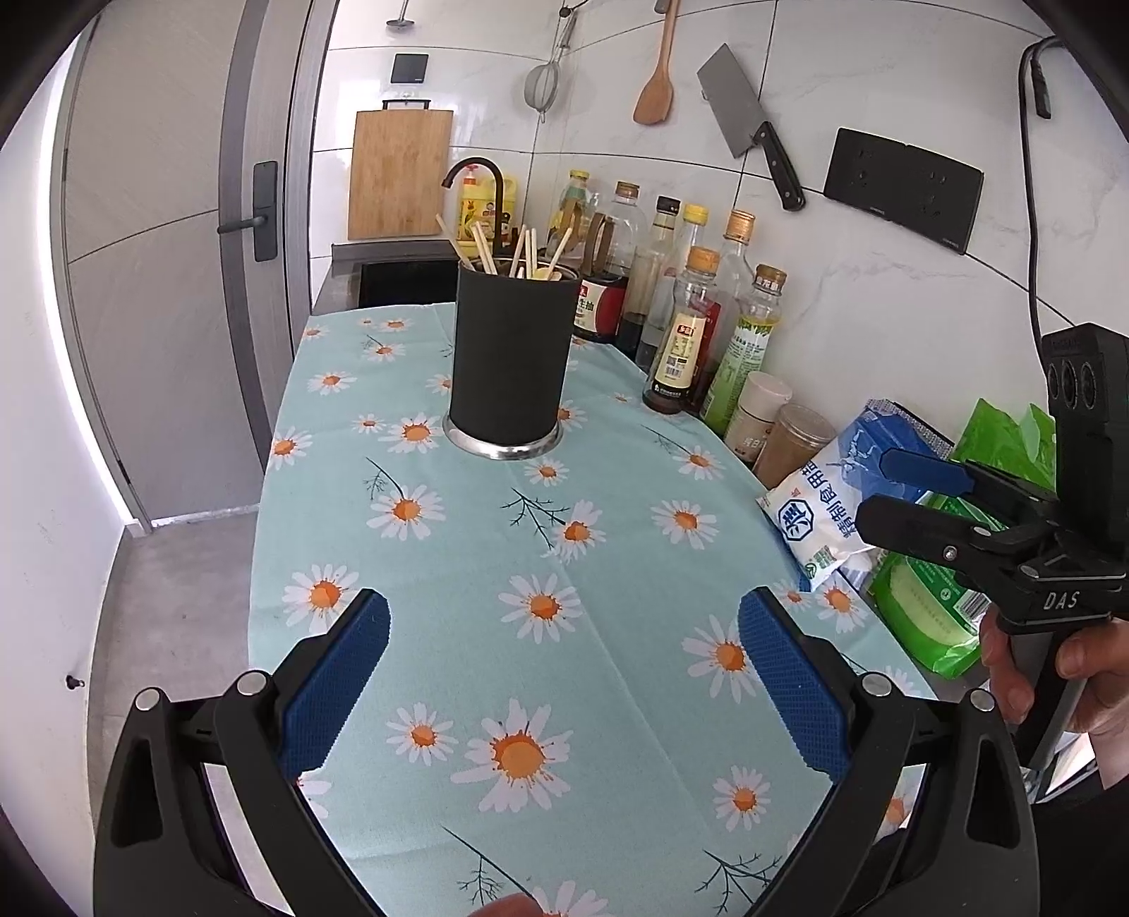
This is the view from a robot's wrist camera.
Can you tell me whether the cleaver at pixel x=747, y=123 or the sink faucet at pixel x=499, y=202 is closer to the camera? The closer one is the cleaver.
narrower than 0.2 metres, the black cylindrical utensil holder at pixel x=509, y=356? yep
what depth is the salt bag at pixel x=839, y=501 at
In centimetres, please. 33.6 centimetres from the camera.
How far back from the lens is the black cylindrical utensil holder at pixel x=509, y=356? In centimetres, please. Approximately 34.6 centimetres.
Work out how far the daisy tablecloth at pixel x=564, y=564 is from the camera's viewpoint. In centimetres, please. The camera is 31.4 centimetres from the daisy tablecloth at pixel x=564, y=564.
